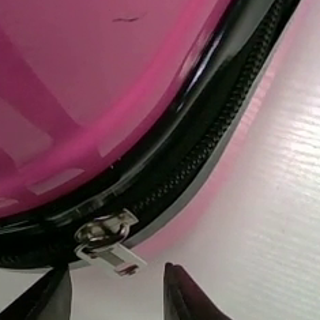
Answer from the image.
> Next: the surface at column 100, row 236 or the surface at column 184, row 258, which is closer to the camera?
the surface at column 100, row 236
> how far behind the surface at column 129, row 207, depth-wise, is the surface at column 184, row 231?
about 0.119 metres
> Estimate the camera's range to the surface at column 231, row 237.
about 0.246 metres
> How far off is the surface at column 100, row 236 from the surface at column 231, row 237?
about 0.125 metres
